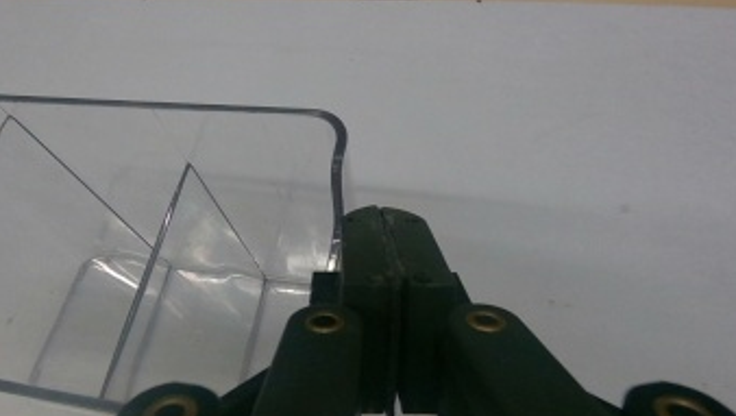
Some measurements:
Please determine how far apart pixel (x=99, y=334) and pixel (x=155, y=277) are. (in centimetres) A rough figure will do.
Somewhere around 3 centimeters.

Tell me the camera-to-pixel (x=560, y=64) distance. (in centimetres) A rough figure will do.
Estimated at 23 centimeters.

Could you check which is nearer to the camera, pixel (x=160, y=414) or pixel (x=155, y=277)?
Going with pixel (x=160, y=414).

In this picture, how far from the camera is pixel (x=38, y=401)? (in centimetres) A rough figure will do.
The depth is 17 centimeters.

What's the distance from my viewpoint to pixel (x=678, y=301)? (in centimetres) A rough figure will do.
It's about 17 centimeters away.

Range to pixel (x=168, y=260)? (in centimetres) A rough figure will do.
I'd say 19 centimeters.

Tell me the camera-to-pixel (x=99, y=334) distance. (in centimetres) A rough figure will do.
I'd estimate 18 centimeters.

